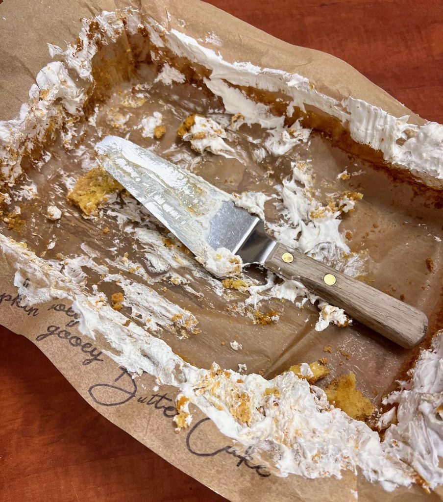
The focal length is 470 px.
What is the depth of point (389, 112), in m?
0.288
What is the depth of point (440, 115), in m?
0.361
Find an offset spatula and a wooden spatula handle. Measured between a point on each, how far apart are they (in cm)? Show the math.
Offset spatula: pixel (246, 236), depth ~ 30.6 cm
Wooden spatula handle: pixel (352, 296), depth ~ 28.1 cm
Gap in the image plane ~ 7.2 cm
Depth gap = 30.6 - 28.1 = 2.5 cm
Distance = sqrt(gap in the image plane**2 + depth gap**2) = sqrt(7.2**2 + 2.5**2) = 7.6 cm
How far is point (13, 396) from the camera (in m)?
0.312
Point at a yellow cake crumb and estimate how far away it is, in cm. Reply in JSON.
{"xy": [92, 190], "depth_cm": 33.1}
